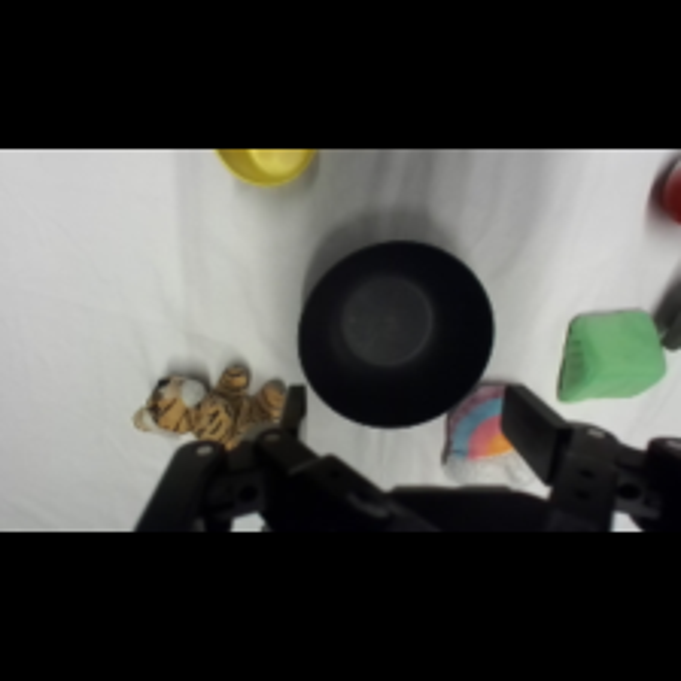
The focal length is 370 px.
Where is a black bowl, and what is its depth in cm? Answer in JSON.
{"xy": [399, 335], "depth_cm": 38.7}
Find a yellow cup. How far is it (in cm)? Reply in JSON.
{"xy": [253, 165], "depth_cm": 33.5}
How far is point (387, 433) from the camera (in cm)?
43.3
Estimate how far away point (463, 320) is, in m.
0.358
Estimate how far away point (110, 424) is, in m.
0.427
